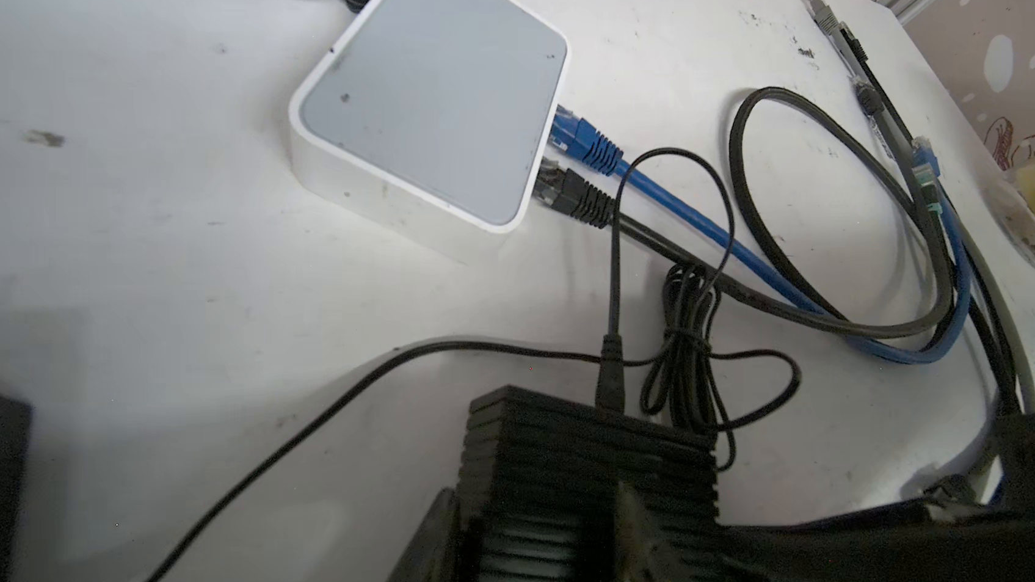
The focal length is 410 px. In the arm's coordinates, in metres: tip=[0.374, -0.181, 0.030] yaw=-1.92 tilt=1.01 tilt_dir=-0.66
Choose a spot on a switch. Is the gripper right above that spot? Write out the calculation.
Switch: at (585, 471)
Spot straight below the gripper: (531, 509)
Offset right in the image ≈ 0.010 m
Offset up in the image ≈ 0.007 m
Image right, in the arm's axes = (cos(yaw), sin(yaw)) = (cos(-1.92), sin(-1.92)) = (-0.342, -0.940)
Image up, in the arm's axes = (-sin(yaw), cos(yaw)) = (0.940, -0.342)
Move = offset right * image right + offset up * image up = 0.010 * (-0.342, -0.940) + 0.007 * (0.940, -0.342) = (0.003, -0.012) m
Target = tip + move = (0.374, -0.181) + (0.003, -0.012) = (0.377, -0.193) m
Length of the move = sqrt(0.003^2 + (-0.012)^2) = 0.012 m
Lined up (within 0.02 m)? 0.012 < 0.02, so yes
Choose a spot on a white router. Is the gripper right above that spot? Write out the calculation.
White router: at (434, 98)
Spot straight below the gripper: (531, 509)
Offset right in the image ≈ -0.034 m
Offset up in the image ≈ 0.107 m
Image right, in the arm's axes = (cos(yaw), sin(yaw)) = (cos(-1.92), sin(-1.92)) = (-0.342, -0.940)
Image up, in the arm's axes = (-sin(yaw), cos(yaw)) = (0.940, -0.342)
Move = offset right * image right + offset up * image up = -0.034 * (-0.342, -0.940) + 0.107 * (0.940, -0.342) = (0.112, -0.005) m
Target = tip + move = (0.374, -0.181) + (0.112, -0.005) = (0.486, -0.186) m
Length of the move = sqrt(0.112^2 + (-0.005)^2) = 0.112 m
Lined up (within 0.02 m)? 0.112 >= 0.02, so no
